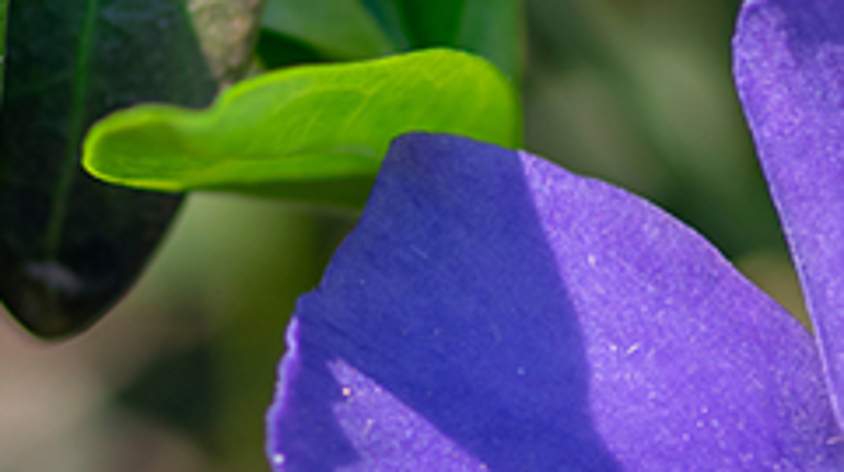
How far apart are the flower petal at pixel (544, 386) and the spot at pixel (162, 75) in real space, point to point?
1.3 cm
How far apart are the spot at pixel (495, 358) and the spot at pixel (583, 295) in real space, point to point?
0.3 cm
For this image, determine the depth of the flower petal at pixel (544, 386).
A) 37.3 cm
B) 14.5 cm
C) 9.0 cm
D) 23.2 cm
C) 9.0 cm
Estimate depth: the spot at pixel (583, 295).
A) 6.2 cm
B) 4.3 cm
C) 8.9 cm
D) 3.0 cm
C) 8.9 cm
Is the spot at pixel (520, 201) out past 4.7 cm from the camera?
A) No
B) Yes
B) Yes
